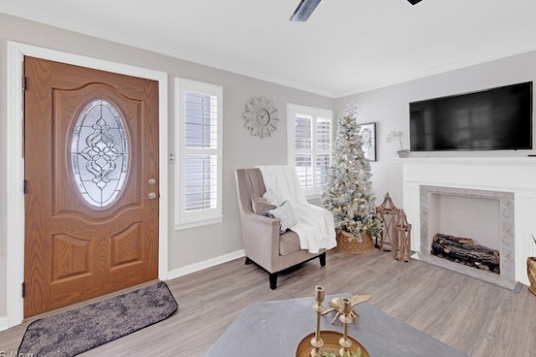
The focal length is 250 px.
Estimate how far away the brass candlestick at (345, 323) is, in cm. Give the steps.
Endpoints: (345, 298), (345, 353)
True size ≈ 22.8 cm
Apparent size = 353 - 298 = 55 px
Depth = focal length · true size / apparent size = 250 · 22.8 / 55 = 103.6 cm
